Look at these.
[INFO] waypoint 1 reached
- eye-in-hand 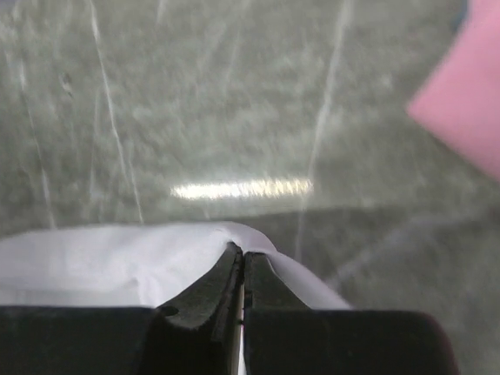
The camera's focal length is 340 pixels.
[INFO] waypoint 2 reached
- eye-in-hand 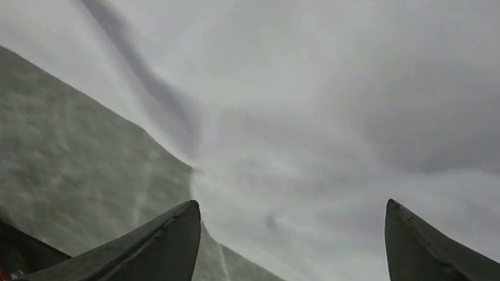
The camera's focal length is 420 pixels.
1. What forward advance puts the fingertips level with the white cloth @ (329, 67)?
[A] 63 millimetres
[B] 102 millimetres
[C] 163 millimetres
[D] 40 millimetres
[A]
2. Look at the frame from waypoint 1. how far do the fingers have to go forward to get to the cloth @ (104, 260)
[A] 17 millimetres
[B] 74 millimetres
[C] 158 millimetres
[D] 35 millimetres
[B]
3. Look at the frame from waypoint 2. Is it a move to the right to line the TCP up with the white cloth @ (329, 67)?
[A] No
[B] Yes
[B]
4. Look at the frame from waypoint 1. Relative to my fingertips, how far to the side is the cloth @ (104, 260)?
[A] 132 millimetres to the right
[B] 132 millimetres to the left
[B]
